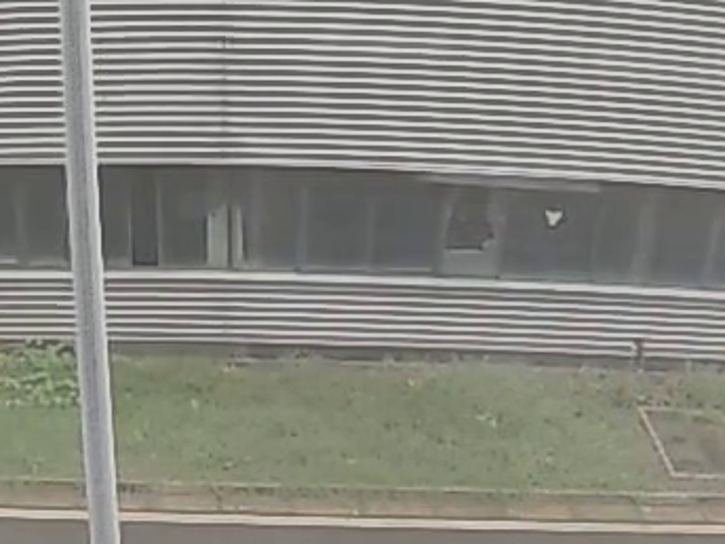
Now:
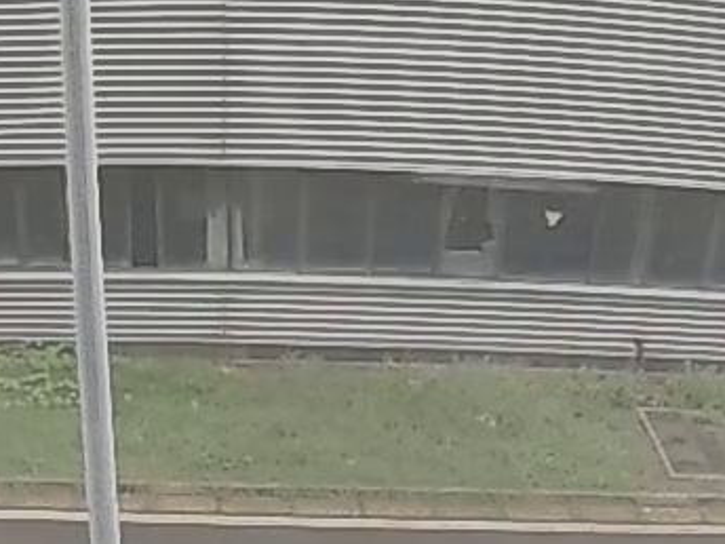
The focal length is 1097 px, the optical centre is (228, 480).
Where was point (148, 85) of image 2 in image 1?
[150, 85]
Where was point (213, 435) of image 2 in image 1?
[214, 434]
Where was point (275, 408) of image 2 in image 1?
[275, 407]
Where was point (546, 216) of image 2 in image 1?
[548, 215]
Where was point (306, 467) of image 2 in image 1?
[307, 466]
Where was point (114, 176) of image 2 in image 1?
[115, 175]
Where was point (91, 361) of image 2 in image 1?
[91, 360]
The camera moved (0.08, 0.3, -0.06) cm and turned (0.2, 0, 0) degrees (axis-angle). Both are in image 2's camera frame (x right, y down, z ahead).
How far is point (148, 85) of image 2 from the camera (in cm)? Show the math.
Match in image 1: (150, 85)
Lens distortion: too large to triangulate
Depth ≈ 66.8 cm
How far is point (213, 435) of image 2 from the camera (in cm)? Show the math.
Match in image 1: (214, 434)
Lens distortion: small
With the camera's turn undone = (214, 434) rotated by (-0.2, 0, 0) degrees = (214, 438)
Shift in y = 438 - 435 = 3 px, too small to triangulate
Depth ≈ 79.9 cm
